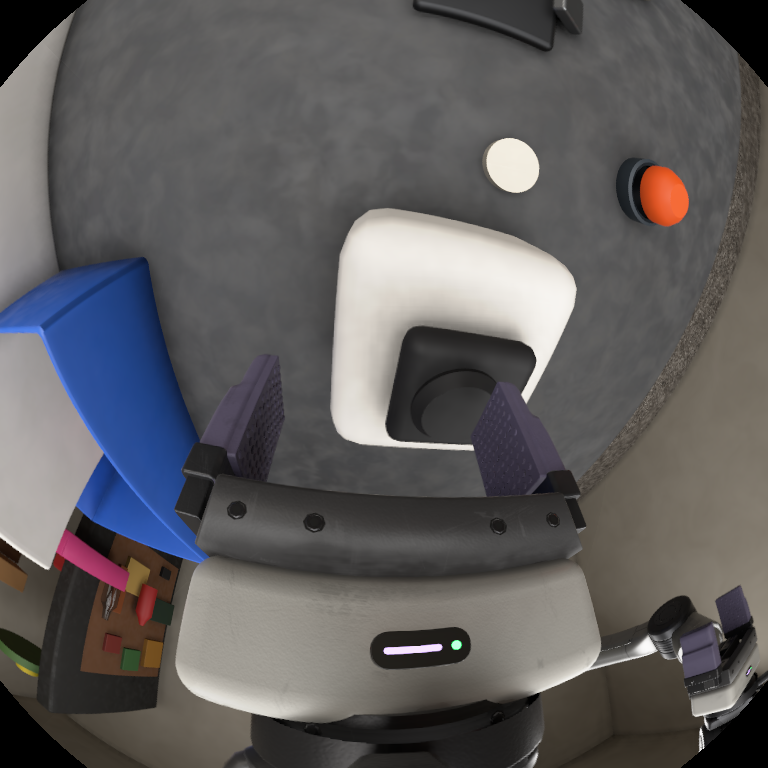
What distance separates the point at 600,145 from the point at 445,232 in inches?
10.18

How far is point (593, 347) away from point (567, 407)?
0.12m

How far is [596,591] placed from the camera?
1746mm

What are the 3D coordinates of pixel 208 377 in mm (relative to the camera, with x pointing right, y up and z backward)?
(-247, 9, -361)

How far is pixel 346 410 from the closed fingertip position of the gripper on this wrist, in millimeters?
105

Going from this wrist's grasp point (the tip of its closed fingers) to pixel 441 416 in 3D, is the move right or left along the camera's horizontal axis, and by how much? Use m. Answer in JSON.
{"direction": "right", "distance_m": 0.034}

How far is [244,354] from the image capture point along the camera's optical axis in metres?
0.34

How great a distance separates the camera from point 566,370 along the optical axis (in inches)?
14.52

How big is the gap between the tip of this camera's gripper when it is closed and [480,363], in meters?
0.07

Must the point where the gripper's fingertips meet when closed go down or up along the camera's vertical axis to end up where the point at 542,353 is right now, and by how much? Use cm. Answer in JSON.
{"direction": "up", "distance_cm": 3.1}

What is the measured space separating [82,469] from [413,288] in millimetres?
601

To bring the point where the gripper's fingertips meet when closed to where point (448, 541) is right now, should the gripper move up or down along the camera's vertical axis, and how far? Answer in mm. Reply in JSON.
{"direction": "down", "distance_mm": 27}

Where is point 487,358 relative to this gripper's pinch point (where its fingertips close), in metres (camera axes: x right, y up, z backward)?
(0.059, 0.023, -0.031)

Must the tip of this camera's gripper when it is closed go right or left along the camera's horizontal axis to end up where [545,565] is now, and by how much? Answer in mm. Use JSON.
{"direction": "right", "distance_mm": 38}

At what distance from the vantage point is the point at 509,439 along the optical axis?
10.7 cm

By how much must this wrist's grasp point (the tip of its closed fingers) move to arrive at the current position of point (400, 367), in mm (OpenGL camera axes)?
(9, 18, -42)

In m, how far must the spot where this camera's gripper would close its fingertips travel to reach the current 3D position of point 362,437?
0.12

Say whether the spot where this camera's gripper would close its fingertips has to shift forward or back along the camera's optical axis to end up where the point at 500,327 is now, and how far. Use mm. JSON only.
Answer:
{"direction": "forward", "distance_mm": 51}

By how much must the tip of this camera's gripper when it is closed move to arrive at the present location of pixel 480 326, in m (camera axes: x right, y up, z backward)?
(0.062, 0.045, -0.050)

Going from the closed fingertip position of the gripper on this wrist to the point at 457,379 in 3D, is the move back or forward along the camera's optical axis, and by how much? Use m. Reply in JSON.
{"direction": "forward", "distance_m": 0.031}
